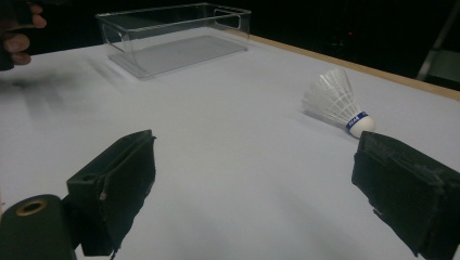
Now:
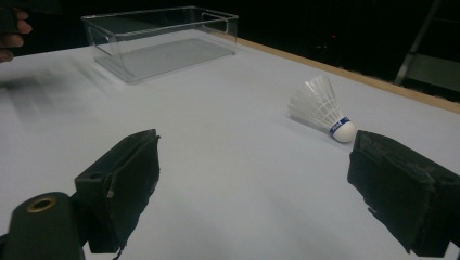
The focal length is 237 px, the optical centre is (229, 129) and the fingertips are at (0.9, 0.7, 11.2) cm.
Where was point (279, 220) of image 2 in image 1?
[287, 218]
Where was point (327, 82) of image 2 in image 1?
[343, 75]
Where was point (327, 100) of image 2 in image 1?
[343, 93]
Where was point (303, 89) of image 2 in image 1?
[317, 82]
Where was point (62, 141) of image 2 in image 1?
[70, 138]
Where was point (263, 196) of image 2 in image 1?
[271, 193]
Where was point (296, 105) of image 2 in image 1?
[310, 100]
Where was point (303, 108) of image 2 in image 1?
[317, 103]
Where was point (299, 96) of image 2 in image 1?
[314, 90]
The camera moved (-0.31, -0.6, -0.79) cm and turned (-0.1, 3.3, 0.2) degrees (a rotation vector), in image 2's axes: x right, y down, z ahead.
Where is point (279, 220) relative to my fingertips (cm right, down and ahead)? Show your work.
In image 1: (287, 218)
Lens distortion: small
Without the rotation = (287, 218) rotated by (0.1, -3.3, -0.2) degrees = (273, 216)
Disparity in x = 273 − 279 = -6 px, too small to triangulate
Depth by eye ≈ 18.8 cm
Right of the camera = (x − centre x) × depth / focal length = (279 − 229) × 18.8 / 237 = 4.0 cm
Down from the camera = (y − centre y) × depth / focal length = (220 − 129) × 18.8 / 237 = 7.2 cm
Offset = (right, down, depth) − fingertips = (4.0, 7.2, 18.8) − (0.9, 0.7, 11.2) = (3.1, 6.5, 7.6) cm
Between the fingers? no
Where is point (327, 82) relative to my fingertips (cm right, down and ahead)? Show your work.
In image 1: (343, 75)
Lens distortion: small
Without the rotation = (343, 75) rotated by (0.1, -3.3, -0.2) degrees = (326, 76)
Disparity in y = 76 − 82 = -6 px, too small to triangulate
Depth by eye ≈ 28.4 cm
Right of the camera = (x − centre x) × depth / focal length = (327 − 229) × 28.4 / 237 = 11.7 cm
Down from the camera = (y − centre y) × depth / focal length = (82 − 129) × 28.4 / 237 = -5.6 cm
Offset = (right, down, depth) − fingertips = (11.7, -5.6, 28.4) − (0.9, 0.7, 11.2) = (10.8, -6.3, 17.2) cm
Between the fingers? no
